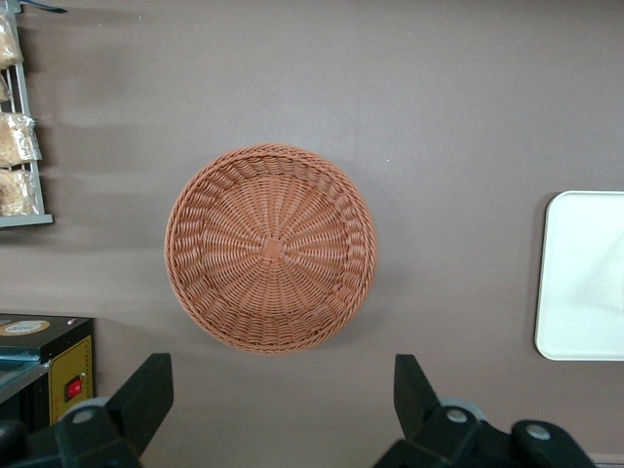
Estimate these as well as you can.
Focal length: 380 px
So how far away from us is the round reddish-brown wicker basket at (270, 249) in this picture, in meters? 0.564m
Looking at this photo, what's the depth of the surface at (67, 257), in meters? 0.576m
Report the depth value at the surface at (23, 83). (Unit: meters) 0.536m
